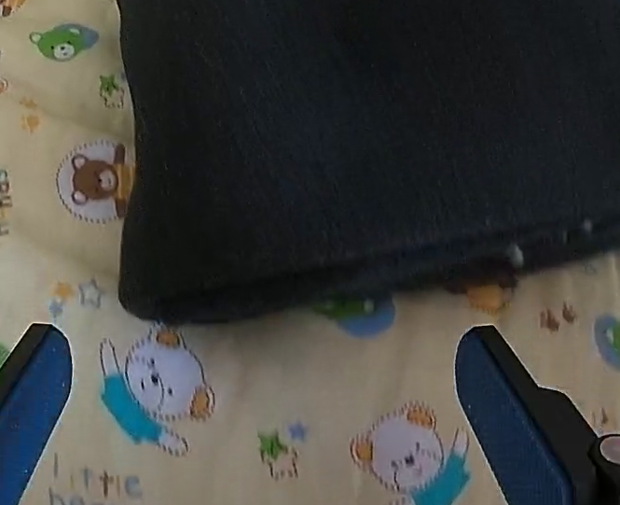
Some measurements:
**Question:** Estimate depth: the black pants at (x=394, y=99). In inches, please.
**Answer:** 5.8 inches.

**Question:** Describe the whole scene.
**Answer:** A piece of dark, folded fabric covers much of the upper part of the view. Beneath it is a pale yellow sheet with cartoon bears, stars and lettering. Two blue and black gripper fingers reach in from the lower left and lower right.

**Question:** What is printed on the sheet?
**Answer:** Cartoon bears, stars and lettering

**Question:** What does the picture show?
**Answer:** A folded dark cloth item lies on a pale yellow sheet printed with cartoon bears, with two gripper fingers in view.

